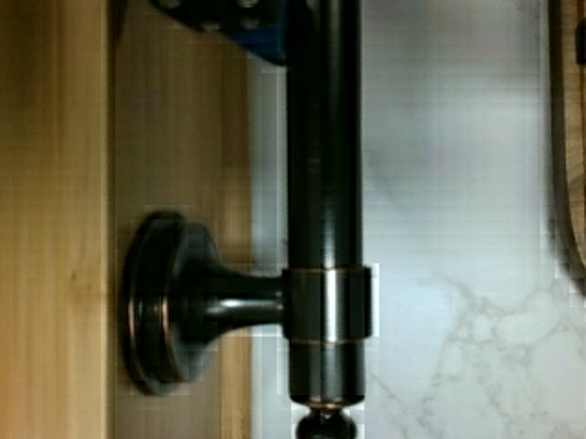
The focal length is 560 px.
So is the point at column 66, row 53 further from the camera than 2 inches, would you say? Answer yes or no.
Yes
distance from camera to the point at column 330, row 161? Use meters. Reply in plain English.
The distance between the lens and the point at column 330, row 161 is 0.151 meters.
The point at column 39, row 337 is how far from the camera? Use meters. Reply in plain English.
The estimated depth of the point at column 39, row 337 from the camera is 0.119 meters.
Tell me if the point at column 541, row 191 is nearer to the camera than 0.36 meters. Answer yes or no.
Yes
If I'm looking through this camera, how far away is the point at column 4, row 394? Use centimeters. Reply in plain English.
The range from the camera to the point at column 4, row 394 is 12.0 centimeters.
